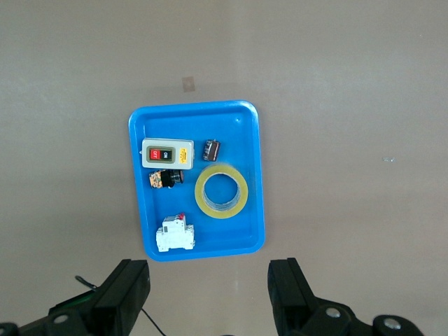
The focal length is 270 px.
Which would need a bigger patch of clear table to be put down, the tape @ (226, 210) or the blue tray @ (226, 122)?
=> The blue tray
If someone assumed the tape @ (226, 210) was exactly as large as the blue tray @ (226, 122), would they overestimate or underestimate the size of the tape @ (226, 210)?
=> Overestimate
